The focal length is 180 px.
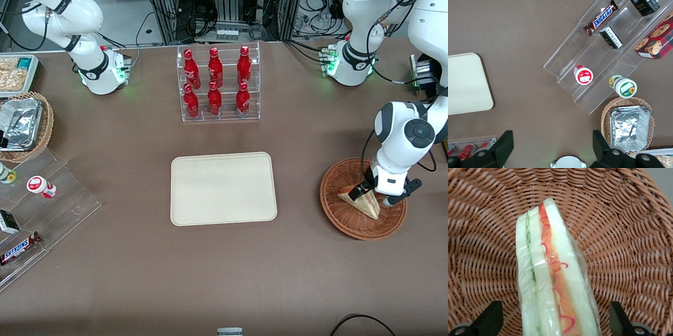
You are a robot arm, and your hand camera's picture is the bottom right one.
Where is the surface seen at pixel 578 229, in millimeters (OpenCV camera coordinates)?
(22, -27, 218)

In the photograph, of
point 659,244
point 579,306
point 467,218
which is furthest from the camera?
point 467,218

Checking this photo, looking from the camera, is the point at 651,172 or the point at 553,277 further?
the point at 651,172

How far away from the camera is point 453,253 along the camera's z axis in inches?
8.78

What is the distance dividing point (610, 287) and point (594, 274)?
0.027 metres

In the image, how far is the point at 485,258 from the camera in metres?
0.226

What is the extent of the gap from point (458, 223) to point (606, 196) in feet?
0.561

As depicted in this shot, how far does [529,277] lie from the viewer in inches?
5.53

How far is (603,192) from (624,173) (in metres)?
0.039

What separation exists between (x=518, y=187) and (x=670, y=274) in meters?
0.194

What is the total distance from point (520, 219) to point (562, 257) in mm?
71

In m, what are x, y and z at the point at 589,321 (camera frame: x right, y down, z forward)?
(0.019, 0.045, 0.119)

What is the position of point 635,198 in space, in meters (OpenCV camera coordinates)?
(0.079, -0.056, 0.188)

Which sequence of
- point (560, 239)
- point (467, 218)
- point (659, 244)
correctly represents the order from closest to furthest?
1. point (560, 239)
2. point (659, 244)
3. point (467, 218)

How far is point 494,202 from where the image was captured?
220mm

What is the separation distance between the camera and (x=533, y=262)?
14.5 centimetres

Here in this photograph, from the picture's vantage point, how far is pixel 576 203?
0.217 metres

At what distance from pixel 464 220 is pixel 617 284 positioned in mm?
197

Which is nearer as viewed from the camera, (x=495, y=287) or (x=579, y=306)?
(x=579, y=306)

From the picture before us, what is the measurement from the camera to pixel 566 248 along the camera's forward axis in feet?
0.466

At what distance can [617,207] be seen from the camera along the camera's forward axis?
21.2 centimetres

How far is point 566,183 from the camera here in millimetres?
216

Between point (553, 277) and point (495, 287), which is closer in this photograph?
point (553, 277)
